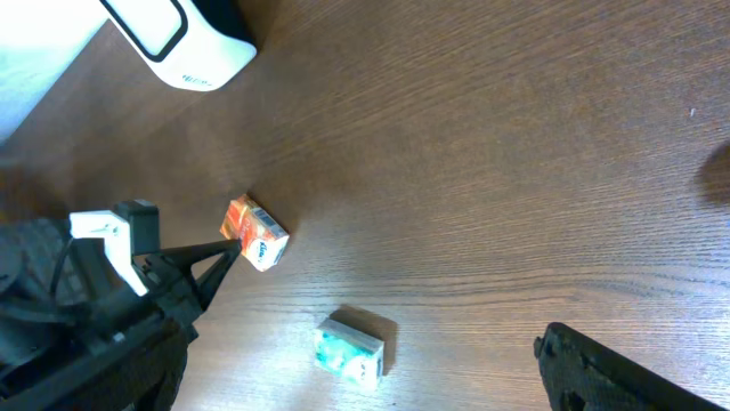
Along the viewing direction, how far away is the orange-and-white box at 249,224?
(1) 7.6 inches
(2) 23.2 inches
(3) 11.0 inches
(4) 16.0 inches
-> (4) 16.0 inches
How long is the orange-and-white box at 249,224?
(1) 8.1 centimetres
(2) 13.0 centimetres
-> (1) 8.1 centimetres
